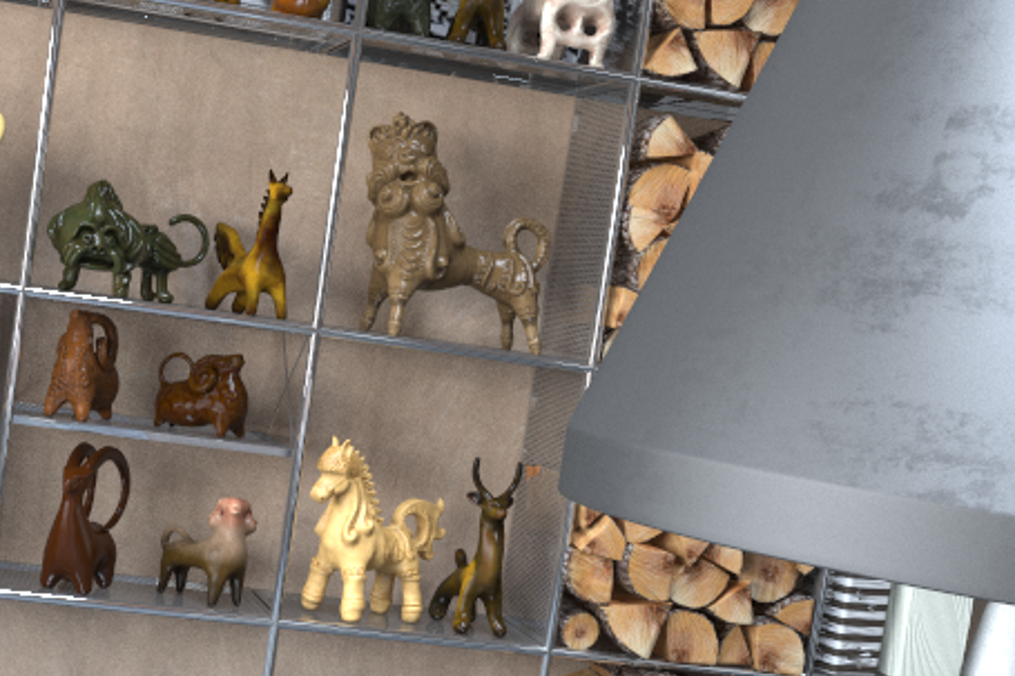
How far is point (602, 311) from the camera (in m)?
4.002
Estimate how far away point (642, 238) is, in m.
3.980
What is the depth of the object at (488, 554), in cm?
405.3
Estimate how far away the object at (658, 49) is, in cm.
400.7
